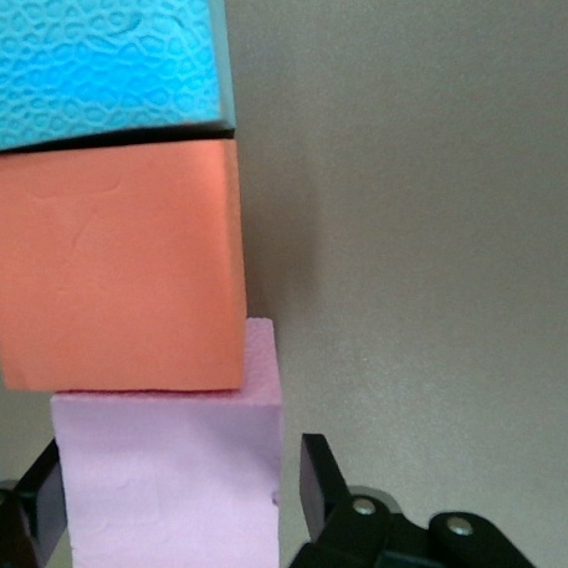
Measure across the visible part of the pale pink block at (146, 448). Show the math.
True size ≈ 5.9 cm
Opposite edges: (59, 448), (281, 448)
Size in pixels = 281 − 59 = 222 px
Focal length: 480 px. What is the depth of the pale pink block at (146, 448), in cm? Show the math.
Depth = focal length × true size / size in pixels = 480 × 5.9 / 222 = 12.8 cm
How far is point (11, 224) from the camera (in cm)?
11.1
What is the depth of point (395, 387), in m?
0.179
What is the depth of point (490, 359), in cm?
17.3
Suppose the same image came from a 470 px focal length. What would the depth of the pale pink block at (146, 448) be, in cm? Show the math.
Depth = focal length × true size / size in pixels = 470 × 5.9 / 222 = 12.5 cm
